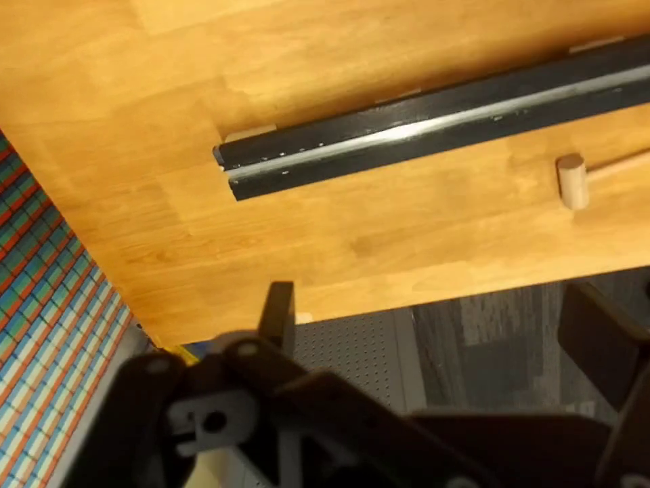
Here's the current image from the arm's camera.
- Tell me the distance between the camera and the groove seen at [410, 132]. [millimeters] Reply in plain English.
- Approximately 511 mm.
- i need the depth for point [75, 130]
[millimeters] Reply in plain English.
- 588 mm from the camera.
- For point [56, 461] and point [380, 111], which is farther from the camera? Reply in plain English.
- Point [56, 461], I'd say.
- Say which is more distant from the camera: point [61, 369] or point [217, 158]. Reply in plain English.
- The more distant is point [61, 369].
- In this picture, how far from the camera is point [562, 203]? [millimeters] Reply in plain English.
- Around 633 mm.
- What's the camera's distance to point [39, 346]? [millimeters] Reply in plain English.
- Point [39, 346] sits about 922 mm away.
